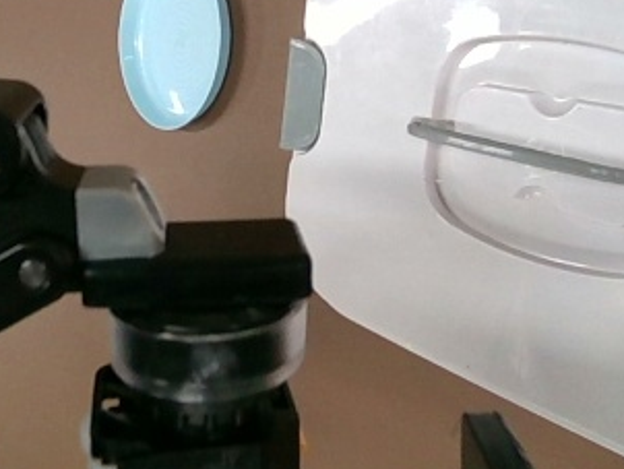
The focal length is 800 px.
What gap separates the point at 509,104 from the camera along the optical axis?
1.177 feet

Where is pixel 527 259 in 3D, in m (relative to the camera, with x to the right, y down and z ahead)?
(0.096, 0.010, 0.363)

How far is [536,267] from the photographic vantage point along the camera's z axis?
36.2 cm

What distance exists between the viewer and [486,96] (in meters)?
0.366

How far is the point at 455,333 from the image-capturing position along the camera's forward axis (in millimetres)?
398

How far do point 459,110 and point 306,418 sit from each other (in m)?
0.404

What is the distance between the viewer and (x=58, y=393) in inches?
41.60

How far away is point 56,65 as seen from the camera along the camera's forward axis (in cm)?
97.9

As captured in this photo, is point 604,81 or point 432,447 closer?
point 604,81

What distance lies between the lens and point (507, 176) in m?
0.364

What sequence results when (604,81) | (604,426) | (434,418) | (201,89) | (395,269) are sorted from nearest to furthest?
(604,81) < (604,426) < (395,269) < (434,418) < (201,89)

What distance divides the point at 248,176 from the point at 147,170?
17.2cm

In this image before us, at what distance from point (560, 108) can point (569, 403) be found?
0.128 metres

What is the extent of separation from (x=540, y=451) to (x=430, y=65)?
0.282 metres

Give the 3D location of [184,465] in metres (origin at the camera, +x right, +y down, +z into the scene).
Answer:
(-0.019, 0.034, 0.122)

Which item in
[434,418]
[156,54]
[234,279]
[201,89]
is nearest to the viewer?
[234,279]

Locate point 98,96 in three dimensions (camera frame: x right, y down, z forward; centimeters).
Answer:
(-25.0, -16.2, 91.4)

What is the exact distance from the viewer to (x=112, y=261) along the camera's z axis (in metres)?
0.113

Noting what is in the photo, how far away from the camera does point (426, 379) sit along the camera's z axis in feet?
1.980

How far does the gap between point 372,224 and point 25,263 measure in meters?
0.326

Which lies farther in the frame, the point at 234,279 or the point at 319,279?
the point at 319,279

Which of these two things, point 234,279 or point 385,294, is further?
point 385,294

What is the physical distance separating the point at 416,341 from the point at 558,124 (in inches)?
5.35
